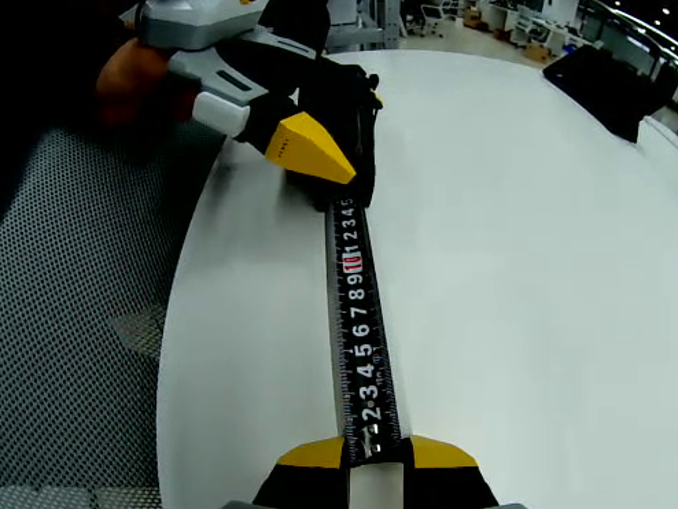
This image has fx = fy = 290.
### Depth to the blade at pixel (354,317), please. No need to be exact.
Maybe 0.13 m.

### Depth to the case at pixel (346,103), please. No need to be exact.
Maybe 0.18 m.

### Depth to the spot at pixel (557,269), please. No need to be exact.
Maybe 0.15 m.

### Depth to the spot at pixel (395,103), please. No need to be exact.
Maybe 0.28 m.

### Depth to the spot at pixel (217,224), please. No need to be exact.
Maybe 0.21 m.

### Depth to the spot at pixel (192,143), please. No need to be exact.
Maybe 0.27 m.

